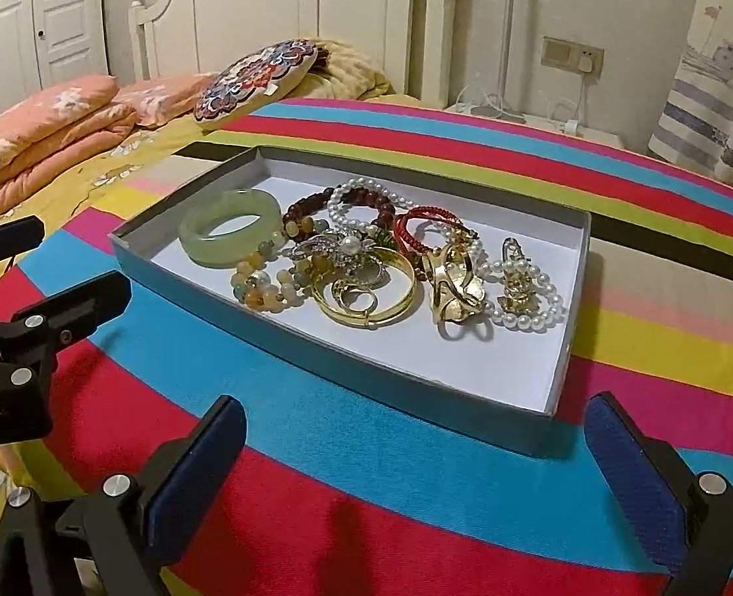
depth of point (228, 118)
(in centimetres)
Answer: 90.5cm
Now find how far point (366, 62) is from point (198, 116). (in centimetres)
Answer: 50.6cm
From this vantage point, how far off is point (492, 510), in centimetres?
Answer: 13.6cm
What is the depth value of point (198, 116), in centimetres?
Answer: 94.0cm
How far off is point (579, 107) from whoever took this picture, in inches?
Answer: 36.9in
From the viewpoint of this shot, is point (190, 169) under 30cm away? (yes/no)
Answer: no
